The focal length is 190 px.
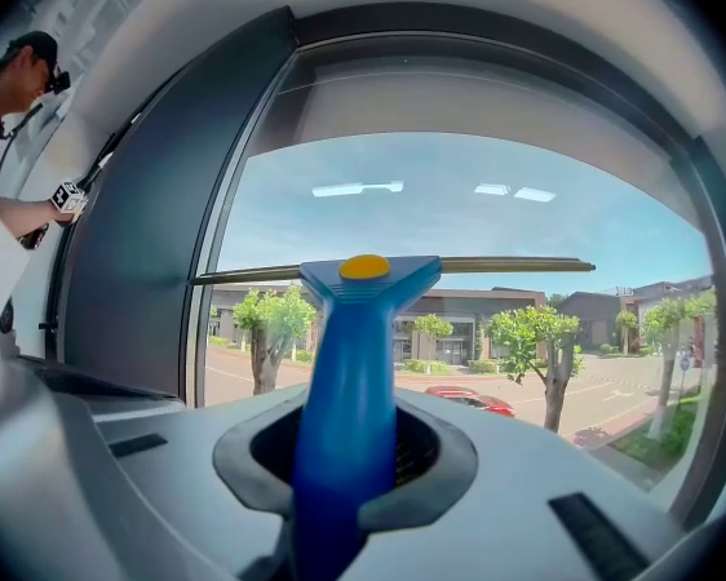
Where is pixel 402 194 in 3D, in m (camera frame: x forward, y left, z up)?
(0.484, -0.107, 0.257)

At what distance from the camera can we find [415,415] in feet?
0.220

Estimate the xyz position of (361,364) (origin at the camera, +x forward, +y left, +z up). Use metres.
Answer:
(0.075, 0.001, -0.030)

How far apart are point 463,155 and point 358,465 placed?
2.178ft

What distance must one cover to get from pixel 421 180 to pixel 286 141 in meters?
0.379

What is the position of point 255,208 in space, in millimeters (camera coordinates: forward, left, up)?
(450, 285, 220)

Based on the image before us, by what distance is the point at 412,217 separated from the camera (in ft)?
1.625

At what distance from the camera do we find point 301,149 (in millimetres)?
429

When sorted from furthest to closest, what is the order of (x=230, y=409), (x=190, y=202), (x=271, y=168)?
1. (x=271, y=168)
2. (x=190, y=202)
3. (x=230, y=409)

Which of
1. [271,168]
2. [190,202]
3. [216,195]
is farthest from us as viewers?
[271,168]

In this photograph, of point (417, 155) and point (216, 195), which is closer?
point (216, 195)

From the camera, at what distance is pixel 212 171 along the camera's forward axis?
0.171m

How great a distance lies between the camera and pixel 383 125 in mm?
426

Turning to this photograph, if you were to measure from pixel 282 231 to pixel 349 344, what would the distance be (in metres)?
0.478

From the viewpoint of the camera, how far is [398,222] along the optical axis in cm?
49.6

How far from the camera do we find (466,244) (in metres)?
0.509

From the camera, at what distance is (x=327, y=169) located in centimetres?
45.6

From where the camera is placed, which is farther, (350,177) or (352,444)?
(350,177)

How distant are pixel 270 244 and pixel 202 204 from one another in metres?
0.313

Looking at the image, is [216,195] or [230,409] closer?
[230,409]

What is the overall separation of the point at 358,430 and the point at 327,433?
0.012 meters

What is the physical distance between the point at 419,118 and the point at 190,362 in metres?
0.701

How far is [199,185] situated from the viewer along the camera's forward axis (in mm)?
159
